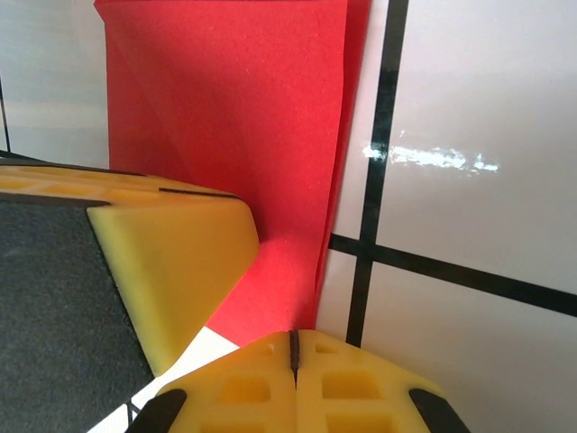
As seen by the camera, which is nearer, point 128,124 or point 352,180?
point 352,180

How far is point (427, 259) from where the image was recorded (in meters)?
0.07

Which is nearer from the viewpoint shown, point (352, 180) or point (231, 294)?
point (352, 180)

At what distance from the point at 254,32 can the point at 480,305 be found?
7.9 cm

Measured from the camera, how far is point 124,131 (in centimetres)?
12.4

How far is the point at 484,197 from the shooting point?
0.214 ft

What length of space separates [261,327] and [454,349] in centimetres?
5.2

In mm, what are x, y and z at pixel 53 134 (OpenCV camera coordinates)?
(-103, -37, 154)

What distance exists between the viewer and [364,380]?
0.229 ft

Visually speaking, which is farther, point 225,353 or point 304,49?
point 225,353

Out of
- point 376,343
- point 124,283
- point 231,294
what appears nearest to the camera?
point 124,283

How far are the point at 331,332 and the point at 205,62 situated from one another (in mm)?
79

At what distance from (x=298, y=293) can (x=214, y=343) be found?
0.04 meters

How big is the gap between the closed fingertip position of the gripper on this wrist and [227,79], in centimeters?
7.4

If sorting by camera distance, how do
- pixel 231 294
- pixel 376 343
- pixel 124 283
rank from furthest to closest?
1. pixel 231 294
2. pixel 376 343
3. pixel 124 283

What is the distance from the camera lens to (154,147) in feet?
0.38

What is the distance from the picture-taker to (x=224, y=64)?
93mm

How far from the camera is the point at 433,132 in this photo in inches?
2.69

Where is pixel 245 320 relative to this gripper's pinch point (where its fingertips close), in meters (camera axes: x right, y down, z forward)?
(-0.015, -0.004, 0.013)

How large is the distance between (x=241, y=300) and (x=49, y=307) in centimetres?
5.4

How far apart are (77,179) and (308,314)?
0.07 meters

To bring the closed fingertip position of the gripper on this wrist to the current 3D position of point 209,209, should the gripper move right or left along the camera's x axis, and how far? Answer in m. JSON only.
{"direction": "left", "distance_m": 0.019}

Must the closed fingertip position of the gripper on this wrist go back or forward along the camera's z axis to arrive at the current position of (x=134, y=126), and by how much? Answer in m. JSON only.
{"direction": "forward", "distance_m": 0.028}

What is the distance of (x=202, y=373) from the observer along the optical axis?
0.225ft

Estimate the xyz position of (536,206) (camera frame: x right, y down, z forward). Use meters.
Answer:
(0.043, -0.002, 0.061)

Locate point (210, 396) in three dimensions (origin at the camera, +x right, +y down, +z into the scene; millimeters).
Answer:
(-14, 31, 63)

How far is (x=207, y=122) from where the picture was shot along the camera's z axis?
0.331 feet
